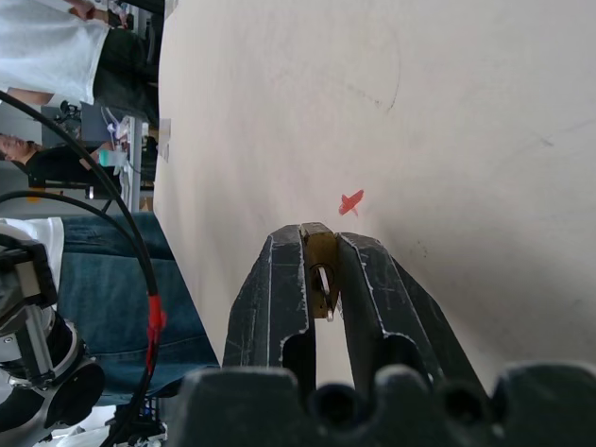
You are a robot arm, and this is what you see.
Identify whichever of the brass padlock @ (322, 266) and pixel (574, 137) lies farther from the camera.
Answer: brass padlock @ (322, 266)
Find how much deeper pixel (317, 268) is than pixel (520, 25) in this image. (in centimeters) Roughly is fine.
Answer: 3
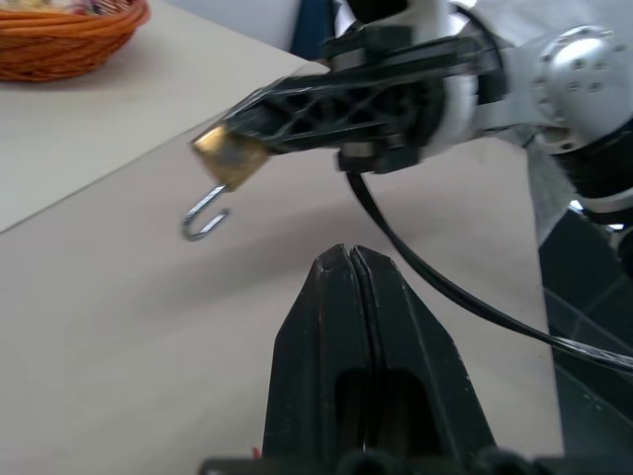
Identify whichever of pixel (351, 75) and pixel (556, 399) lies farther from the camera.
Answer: pixel (556, 399)
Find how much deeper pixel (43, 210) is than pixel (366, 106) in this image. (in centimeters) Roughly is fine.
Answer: 11
